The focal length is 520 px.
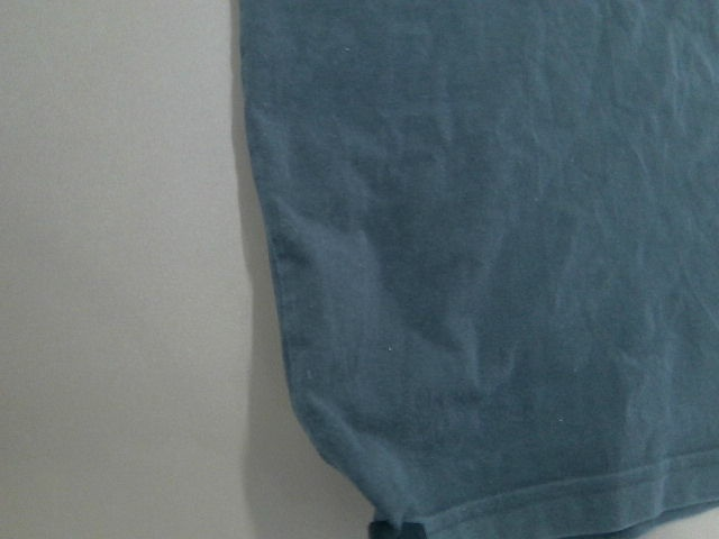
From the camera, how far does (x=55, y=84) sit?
185 millimetres

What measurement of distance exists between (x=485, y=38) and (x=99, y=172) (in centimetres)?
17.8

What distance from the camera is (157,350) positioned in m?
0.18

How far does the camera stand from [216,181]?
0.20 metres

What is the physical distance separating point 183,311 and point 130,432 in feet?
0.14

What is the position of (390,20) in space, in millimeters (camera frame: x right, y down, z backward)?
(13, -111, -230)

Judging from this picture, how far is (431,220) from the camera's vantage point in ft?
0.72

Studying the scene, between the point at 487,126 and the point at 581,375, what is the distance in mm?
117

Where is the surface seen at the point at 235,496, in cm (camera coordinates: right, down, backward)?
(-4.3, 7.7, -17.9)

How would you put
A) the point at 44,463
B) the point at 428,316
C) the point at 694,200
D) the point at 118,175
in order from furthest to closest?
the point at 694,200, the point at 428,316, the point at 118,175, the point at 44,463

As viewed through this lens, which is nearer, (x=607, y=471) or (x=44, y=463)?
(x=44, y=463)

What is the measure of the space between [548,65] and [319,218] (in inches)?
5.59

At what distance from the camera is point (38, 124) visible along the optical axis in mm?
181

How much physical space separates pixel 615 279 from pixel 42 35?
0.833 ft

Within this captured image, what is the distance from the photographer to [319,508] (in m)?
0.19

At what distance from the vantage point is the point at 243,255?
0.19 meters

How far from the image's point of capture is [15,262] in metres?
0.17

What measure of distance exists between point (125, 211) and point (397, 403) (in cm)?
12.1

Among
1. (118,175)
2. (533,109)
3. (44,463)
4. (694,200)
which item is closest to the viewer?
(44,463)

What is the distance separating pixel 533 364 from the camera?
0.22m

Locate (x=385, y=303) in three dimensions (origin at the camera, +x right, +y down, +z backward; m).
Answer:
(0.010, 0.012, -0.205)

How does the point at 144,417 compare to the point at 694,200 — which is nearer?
the point at 144,417

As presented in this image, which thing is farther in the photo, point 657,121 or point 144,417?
point 657,121
